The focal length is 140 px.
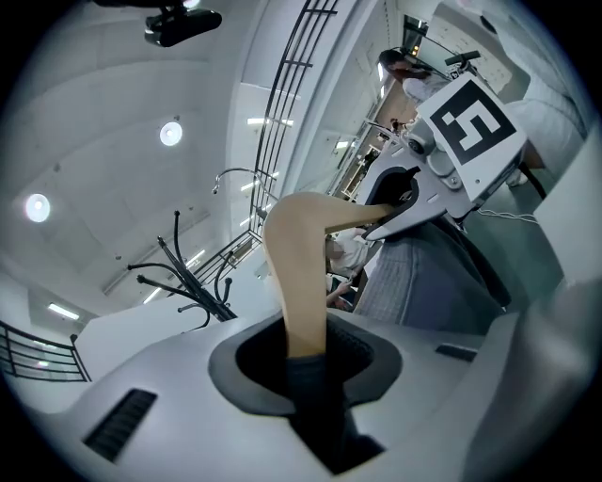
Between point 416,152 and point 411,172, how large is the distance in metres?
0.023

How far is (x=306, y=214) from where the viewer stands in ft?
0.397

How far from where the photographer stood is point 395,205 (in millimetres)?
164

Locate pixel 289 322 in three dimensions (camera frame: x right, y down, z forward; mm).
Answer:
(-8, 54, 86)

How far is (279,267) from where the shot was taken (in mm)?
101

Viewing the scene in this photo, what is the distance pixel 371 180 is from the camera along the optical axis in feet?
0.513

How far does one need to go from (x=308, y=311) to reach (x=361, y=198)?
0.485ft

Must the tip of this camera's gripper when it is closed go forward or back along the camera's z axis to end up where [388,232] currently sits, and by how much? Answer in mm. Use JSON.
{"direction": "forward", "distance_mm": 37}

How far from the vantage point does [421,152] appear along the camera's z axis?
9.7cm

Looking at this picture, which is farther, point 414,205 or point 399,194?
point 399,194

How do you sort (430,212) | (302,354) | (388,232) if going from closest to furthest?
(302,354)
(430,212)
(388,232)

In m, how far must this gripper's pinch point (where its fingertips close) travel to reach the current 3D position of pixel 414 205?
0.137

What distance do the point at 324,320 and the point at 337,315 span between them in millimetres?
10

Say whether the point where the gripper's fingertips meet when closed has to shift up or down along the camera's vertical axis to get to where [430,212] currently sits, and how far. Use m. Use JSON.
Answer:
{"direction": "up", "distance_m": 0.081}

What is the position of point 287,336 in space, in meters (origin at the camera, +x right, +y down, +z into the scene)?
(-0.010, 0.064, 0.084)

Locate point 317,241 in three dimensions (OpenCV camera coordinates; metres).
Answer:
(0.012, 0.000, 0.113)

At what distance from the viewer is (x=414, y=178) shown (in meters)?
0.115

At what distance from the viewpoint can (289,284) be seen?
0.098 m

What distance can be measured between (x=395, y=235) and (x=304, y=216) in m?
0.118

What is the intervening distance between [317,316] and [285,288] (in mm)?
30

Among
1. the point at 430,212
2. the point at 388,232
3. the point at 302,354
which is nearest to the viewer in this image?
the point at 302,354

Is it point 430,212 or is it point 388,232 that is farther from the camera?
point 388,232

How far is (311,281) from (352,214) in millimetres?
78

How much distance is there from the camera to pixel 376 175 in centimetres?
14.8

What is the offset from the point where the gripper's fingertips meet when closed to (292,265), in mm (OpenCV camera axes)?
(-15, -35, -7)

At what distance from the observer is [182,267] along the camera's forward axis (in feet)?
1.419

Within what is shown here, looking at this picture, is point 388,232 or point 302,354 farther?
point 388,232
